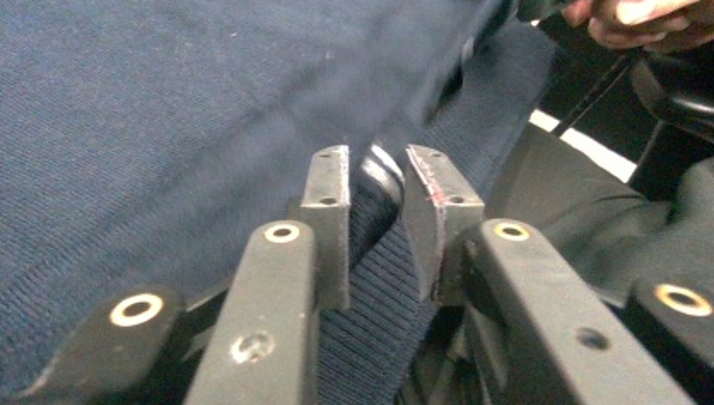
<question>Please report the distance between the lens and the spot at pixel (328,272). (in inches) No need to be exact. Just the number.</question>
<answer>3</answer>
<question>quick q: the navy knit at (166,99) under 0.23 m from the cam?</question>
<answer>Yep</answer>
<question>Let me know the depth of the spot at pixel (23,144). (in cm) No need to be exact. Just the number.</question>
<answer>14</answer>
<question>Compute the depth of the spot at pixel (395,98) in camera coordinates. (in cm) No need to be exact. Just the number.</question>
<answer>19</answer>
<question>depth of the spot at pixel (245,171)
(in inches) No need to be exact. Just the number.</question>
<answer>6</answer>
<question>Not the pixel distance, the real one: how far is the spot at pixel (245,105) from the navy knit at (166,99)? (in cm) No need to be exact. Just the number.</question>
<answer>3</answer>
